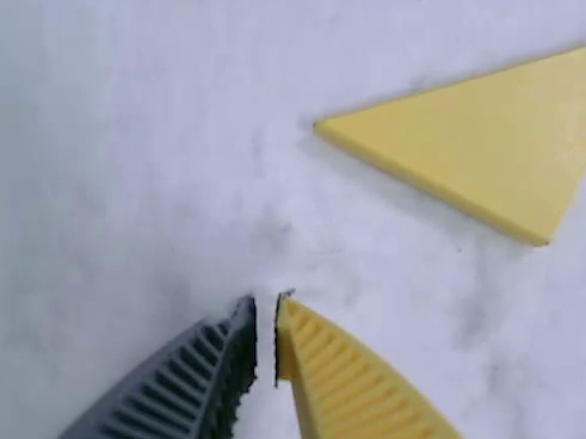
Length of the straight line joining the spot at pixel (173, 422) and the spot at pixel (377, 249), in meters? That's roughly 0.068 meters.
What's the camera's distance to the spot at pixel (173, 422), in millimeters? Somewhere near 89 millimeters.
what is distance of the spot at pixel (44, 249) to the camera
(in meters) About 0.137 meters from the camera.
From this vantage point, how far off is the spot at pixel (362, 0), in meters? That's 0.144 meters.
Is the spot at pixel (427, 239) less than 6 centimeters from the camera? No
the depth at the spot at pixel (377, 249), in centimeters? It's about 13.7 centimeters away.
